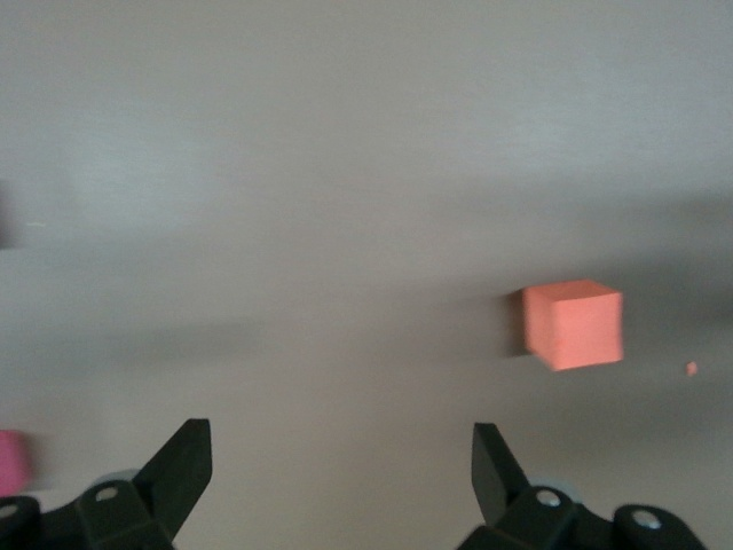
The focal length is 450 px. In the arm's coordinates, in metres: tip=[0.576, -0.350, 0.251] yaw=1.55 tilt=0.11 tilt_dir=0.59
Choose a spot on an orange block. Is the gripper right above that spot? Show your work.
Orange block: at (574, 315)
Where the gripper would land: (342, 299)
Error right in the image ≈ 0.190 m
Error up in the image ≈ -0.006 m
Image right, in the arm's axes = (cos(yaw), sin(yaw)) = (cos(1.55), sin(1.55)) = (0.021, 1.000)
Image up, in the arm's axes = (-sin(yaw), cos(yaw)) = (-1.000, 0.021)
Move = error right × image right + error up × image up = 0.190 × (0.021, 1.000) + (-0.006) × (-1.000, 0.021) = (0.010, 0.190) m
New position = tip + move = (0.576, -0.350) + (0.010, 0.190) = (0.586, -0.160) m
Length of the move = √(0.010² + 0.190²) = 0.190 m
Lined up (within 0.02 m)? 0.190 ≥ 0.02, so no
